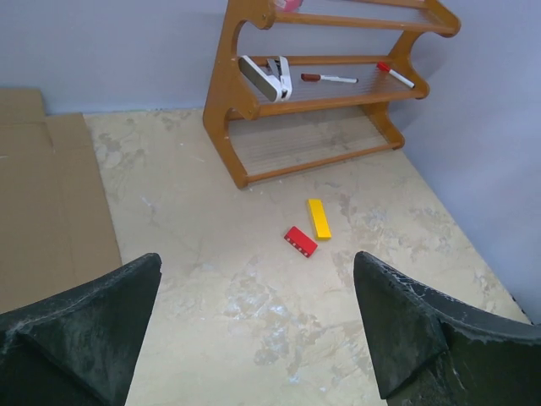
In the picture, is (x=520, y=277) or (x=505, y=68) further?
(x=520, y=277)

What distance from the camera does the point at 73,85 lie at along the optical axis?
578mm

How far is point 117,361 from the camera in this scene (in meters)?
0.107

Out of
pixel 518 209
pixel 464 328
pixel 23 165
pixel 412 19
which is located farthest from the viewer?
pixel 518 209

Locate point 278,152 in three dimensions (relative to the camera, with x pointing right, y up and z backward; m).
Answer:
(0.008, 0.117, -0.727)

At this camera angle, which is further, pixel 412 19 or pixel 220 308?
pixel 412 19

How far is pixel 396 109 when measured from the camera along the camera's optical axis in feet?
3.073

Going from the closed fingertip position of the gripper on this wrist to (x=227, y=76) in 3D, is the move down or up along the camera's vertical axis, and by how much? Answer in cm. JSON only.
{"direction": "up", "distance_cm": 24.5}

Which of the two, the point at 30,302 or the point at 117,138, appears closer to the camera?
the point at 30,302

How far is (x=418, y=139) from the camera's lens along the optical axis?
895 mm

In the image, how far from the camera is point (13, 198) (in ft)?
1.589

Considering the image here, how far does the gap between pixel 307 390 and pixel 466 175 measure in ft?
2.096

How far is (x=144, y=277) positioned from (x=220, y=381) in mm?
382

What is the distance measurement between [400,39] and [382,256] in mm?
526

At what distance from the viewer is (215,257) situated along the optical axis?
542 mm

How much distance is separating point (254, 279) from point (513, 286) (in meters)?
0.636

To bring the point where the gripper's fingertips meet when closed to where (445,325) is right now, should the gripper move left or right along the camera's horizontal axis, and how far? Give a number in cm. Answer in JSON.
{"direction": "right", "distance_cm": 4.6}

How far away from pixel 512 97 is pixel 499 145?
102 millimetres

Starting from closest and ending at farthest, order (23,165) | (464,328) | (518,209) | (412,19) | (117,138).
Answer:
(464,328) < (23,165) < (117,138) < (412,19) < (518,209)

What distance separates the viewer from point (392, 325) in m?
0.102

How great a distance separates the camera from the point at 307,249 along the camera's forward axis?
600 millimetres

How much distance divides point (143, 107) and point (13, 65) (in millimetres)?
213

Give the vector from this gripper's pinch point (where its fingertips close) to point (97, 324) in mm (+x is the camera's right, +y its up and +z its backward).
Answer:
(-43, -9, 54)

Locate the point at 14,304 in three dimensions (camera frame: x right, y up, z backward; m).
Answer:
(-0.332, -0.125, -0.414)

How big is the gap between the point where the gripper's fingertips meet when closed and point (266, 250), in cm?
43.8

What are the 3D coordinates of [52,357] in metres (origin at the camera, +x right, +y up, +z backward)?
(-0.051, -0.035, -0.075)

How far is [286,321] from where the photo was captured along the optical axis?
52.3 centimetres
